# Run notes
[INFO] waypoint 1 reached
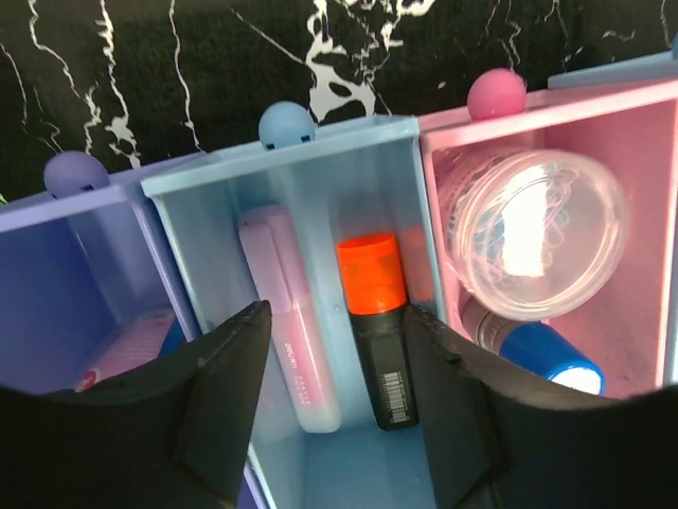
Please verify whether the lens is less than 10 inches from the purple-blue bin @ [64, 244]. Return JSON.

{"answer": true}

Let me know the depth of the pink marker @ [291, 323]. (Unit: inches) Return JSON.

{"answer_in": 7.4}

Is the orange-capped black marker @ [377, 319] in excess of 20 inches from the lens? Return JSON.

{"answer": false}

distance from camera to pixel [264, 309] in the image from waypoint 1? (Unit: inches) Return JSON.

{"answer_in": 5.6}

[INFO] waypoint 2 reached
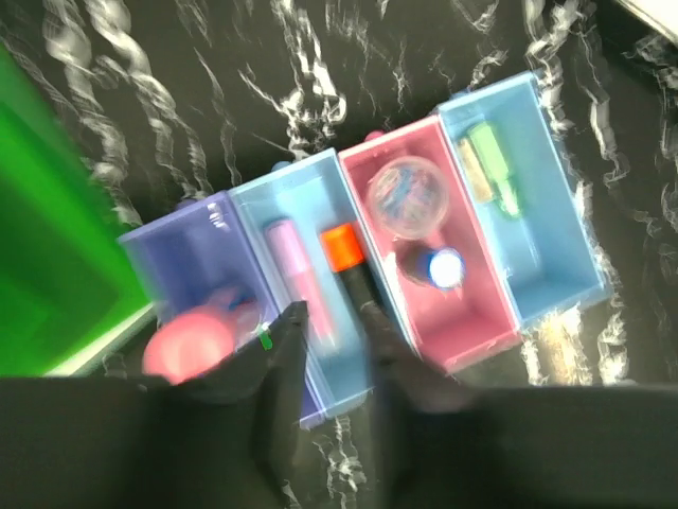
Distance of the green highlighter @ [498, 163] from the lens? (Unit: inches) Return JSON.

{"answer_in": 13.5}

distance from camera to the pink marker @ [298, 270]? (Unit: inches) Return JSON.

{"answer_in": 13.1}

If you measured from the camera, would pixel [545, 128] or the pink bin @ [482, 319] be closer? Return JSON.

{"answer": "pixel [545, 128]"}

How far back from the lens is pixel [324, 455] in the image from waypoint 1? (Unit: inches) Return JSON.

{"answer_in": 8.5}

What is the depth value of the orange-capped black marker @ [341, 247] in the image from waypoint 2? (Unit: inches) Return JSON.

{"answer_in": 13.0}

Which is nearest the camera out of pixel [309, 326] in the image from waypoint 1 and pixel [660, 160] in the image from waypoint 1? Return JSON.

{"answer": "pixel [660, 160] in the image from waypoint 1"}

